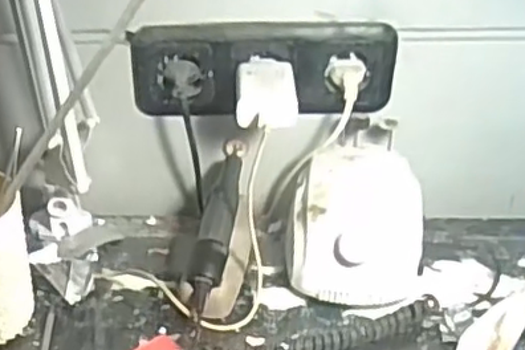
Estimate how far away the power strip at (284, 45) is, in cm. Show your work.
Opposite edges: (130, 72), (395, 65)
Actual size: about 22.6 cm
Apparent size = sqrt((395 - 130)^2 + (72 - 65)^2) = 265 px
Focal length: about 770 px
Depth = focal length * actual size / apparent size = 770 * 22.6 / 265 = 65.7 cm
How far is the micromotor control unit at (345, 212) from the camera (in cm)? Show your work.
Opposite edges: (354, 117), (354, 308)
Actual size: about 16.0 cm
Apparent size = 308 - 117 = 191 px
Depth = focal length * actual size / apparent size = 770 * 16.0 / 191 = 64.5 cm
